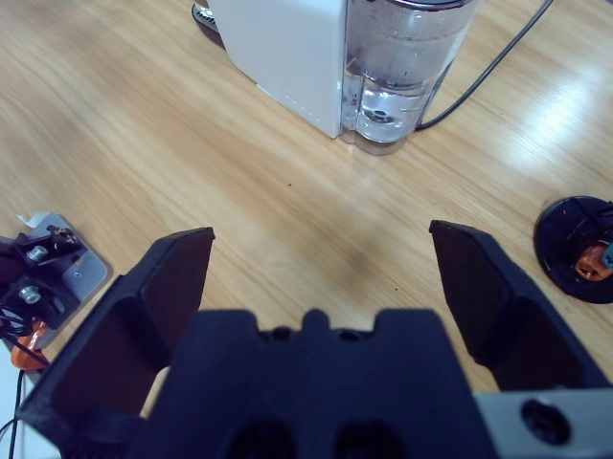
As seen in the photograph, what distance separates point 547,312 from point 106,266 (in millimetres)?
367

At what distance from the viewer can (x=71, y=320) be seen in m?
0.294

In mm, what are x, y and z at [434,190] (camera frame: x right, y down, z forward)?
(130, -57, 309)

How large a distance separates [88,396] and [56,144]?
42.9cm

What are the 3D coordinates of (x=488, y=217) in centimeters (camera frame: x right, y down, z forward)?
(18.2, -2.7, 29.9)

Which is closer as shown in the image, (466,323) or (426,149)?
(466,323)

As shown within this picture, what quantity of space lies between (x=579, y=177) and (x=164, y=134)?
0.477m

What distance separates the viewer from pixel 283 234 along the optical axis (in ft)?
1.001

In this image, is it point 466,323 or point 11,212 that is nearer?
point 466,323

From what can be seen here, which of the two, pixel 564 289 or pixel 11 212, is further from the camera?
pixel 11 212

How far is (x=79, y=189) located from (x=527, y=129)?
0.523 metres

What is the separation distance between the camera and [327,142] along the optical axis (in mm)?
330

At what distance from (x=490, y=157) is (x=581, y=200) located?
0.317 ft

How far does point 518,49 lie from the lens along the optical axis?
34.9cm

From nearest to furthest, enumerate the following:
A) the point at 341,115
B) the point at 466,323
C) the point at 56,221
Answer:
the point at 466,323
the point at 341,115
the point at 56,221

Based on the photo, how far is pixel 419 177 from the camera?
1.029 ft

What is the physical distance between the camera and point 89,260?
0.984 ft

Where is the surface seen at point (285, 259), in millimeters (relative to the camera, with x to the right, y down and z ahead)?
(-30, 17, 298)

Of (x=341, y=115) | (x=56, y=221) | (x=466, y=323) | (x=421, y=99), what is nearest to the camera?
(x=466, y=323)

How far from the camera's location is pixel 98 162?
1.113ft

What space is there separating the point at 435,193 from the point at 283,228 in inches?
6.65

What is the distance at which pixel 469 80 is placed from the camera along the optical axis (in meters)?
0.341

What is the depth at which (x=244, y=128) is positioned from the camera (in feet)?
1.116
